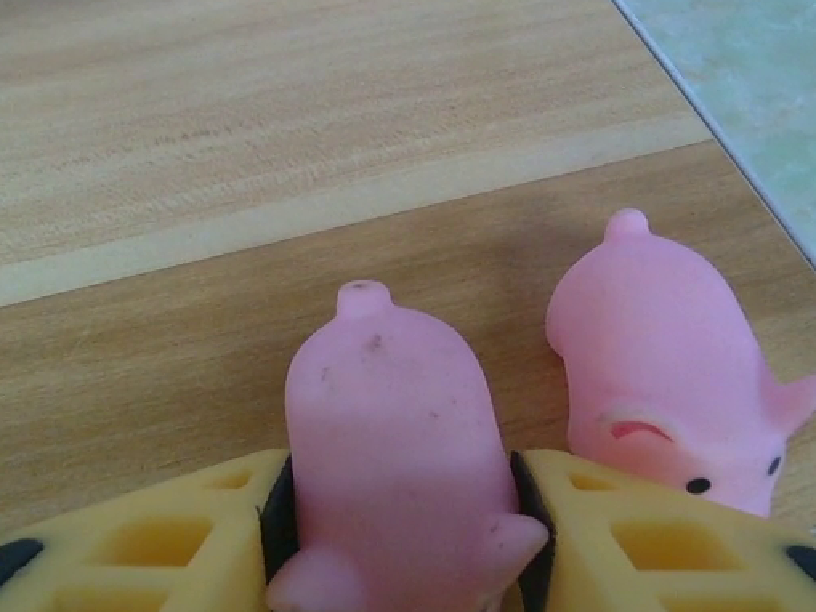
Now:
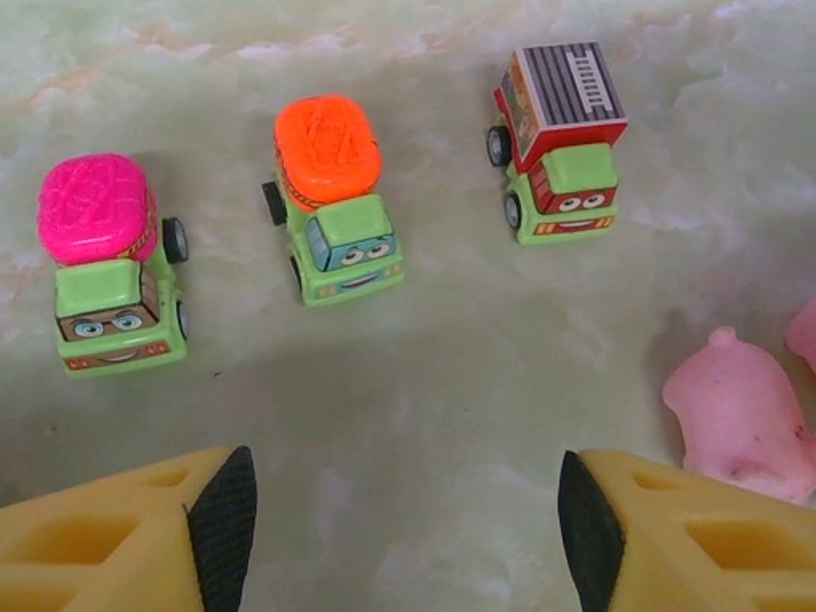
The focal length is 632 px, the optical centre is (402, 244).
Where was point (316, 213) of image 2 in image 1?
out of view
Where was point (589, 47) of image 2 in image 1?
out of view
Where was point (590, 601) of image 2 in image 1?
on the gripper
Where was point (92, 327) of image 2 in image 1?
out of view
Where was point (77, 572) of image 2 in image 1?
on the gripper
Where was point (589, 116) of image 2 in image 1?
out of view
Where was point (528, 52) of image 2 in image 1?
out of view
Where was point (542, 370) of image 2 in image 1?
out of view
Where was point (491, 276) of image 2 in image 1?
out of view
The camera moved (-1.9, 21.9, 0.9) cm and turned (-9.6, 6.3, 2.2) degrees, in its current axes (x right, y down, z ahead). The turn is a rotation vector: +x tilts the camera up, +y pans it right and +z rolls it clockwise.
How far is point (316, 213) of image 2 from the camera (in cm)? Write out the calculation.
Match in image 1: out of view, so can't triangulate
Depth by eye ≈ 15.8 cm
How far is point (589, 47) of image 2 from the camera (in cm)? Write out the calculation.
Match in image 1: out of view, so can't triangulate
Depth by eye ≈ 17.9 cm
